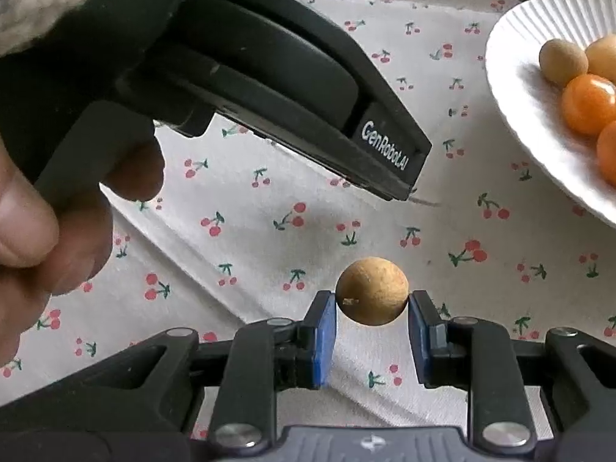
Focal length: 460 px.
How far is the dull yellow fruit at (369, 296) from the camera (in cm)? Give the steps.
True size ~ 2.1 cm
Edge pixels: (357, 322), (387, 261)
Size in pixels = sqrt((387 - 357)**2 + (322 - 261)**2) = 68 px
Distance from the camera = focal length * true size / size in pixels = 460 * 2.1 / 68 = 14.2 cm
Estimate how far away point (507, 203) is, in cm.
21.9
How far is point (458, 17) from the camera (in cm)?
31.0
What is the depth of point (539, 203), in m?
0.218
